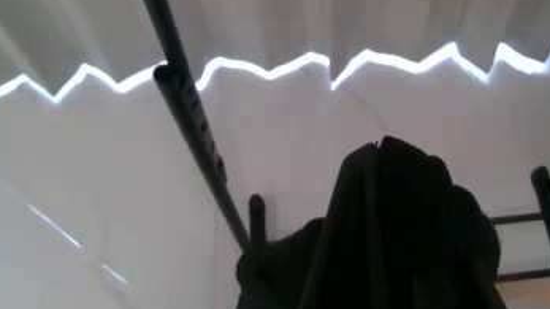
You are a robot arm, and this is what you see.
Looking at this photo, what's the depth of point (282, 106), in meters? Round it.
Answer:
1.42m
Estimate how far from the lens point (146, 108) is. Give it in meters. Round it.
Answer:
1.45m
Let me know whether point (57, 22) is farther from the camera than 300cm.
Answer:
No
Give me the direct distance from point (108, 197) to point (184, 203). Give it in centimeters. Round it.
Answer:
19cm
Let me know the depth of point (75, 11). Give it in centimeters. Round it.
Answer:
134cm
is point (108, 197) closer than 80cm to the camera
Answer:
No
